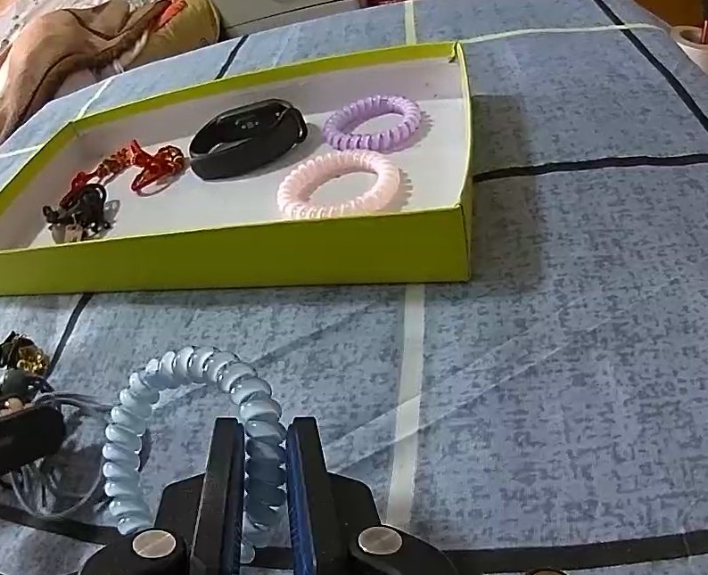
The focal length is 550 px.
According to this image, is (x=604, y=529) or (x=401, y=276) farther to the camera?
(x=401, y=276)

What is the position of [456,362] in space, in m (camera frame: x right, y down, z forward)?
(0.033, 0.023, 0.172)

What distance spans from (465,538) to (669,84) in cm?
26.7

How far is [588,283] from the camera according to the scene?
0.592ft

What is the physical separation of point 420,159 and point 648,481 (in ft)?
0.576

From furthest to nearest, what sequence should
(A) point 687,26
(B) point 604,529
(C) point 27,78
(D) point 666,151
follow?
(A) point 687,26 → (C) point 27,78 → (D) point 666,151 → (B) point 604,529

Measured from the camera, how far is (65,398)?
190 millimetres

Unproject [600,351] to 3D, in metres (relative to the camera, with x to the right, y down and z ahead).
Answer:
(0.079, 0.019, 0.160)

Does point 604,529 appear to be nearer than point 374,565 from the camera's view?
No

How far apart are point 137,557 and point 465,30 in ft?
1.270

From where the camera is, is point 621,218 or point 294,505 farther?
point 621,218

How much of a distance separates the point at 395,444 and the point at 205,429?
0.211 ft

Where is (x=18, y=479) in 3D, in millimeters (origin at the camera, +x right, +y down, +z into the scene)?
(-122, 72, 167)

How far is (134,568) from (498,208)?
0.191 metres

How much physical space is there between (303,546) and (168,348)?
0.143 metres

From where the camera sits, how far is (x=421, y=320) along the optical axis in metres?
0.188

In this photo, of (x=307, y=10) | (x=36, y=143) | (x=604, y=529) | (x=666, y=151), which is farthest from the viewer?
(x=307, y=10)

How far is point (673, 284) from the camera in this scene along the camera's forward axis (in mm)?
170

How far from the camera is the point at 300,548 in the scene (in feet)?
0.264

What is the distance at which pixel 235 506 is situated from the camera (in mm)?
88

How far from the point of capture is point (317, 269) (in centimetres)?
20.2

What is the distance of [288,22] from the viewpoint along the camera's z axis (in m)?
1.361

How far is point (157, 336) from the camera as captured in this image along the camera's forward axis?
0.210 metres
